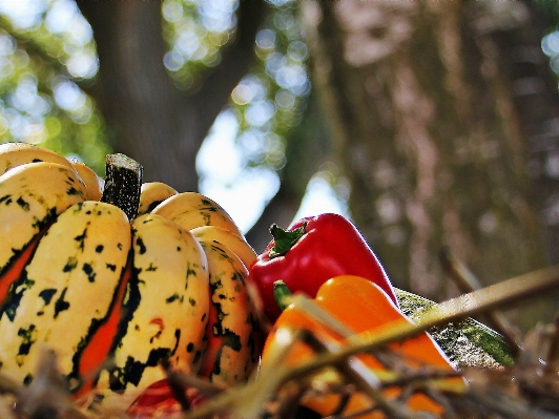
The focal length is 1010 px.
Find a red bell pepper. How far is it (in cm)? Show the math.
Position in the image: (314, 259)
Endpoints: (249, 270), (371, 249)
Size in the image = √((371 − 249)² + (270 − 249)²) = 124 px
Real size ≈ 6.8 cm
Depth = focal length × real size / size in the image = 1010 × 6.8 / 124 = 55.4 cm
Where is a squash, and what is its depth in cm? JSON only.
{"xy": [71, 276], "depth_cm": 44.6}
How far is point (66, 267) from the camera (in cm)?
44.8
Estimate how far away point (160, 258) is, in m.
0.47
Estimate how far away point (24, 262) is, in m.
0.47
